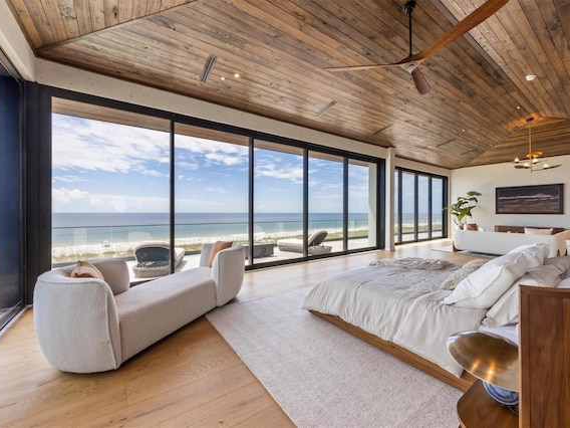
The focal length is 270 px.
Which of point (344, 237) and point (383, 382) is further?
point (344, 237)

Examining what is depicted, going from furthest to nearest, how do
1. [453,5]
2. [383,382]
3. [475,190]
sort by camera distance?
[475,190], [453,5], [383,382]

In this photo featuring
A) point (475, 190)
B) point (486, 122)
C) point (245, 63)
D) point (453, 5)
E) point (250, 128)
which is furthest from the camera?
point (475, 190)

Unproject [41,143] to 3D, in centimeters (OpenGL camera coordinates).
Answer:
(-290, 85, -337)

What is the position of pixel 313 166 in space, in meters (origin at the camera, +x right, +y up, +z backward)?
(0.68, 1.10, -6.23)

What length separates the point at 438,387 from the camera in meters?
1.72

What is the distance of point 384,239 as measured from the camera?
7.57m

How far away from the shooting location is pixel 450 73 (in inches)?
164

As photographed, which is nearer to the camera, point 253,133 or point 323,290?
point 323,290

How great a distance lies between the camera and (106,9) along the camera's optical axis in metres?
2.70

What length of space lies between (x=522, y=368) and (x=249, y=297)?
10.1 ft

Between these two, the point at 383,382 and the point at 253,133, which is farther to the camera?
the point at 253,133

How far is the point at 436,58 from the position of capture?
3.80 meters

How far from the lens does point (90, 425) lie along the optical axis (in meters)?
1.52

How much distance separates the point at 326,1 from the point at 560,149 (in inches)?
358

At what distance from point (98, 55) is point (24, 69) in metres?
0.74

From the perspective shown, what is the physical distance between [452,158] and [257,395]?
9653mm

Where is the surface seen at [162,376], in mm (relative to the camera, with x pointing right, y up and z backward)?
(-856, -1139, -1937)

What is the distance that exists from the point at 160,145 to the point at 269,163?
2097 millimetres

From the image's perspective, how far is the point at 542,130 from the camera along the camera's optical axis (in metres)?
7.00

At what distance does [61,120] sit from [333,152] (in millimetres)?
4963

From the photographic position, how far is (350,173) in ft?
23.0

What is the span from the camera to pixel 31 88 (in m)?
3.28
